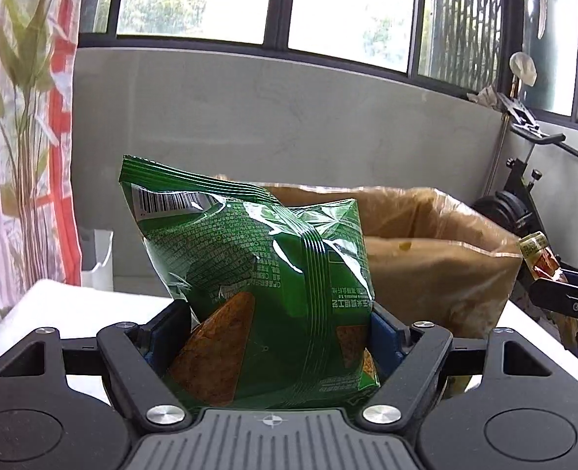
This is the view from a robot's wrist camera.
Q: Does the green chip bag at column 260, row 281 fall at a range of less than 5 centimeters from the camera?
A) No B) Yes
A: A)
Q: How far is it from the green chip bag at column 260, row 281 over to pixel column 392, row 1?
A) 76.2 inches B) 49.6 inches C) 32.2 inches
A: A)
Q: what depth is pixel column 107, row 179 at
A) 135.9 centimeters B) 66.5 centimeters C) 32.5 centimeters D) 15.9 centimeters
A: A)
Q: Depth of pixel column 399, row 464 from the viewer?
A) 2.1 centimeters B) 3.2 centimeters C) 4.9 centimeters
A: C)
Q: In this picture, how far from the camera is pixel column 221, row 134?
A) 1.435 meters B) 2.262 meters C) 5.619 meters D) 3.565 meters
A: A)
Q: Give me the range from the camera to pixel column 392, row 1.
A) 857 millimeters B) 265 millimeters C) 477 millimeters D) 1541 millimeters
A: D)
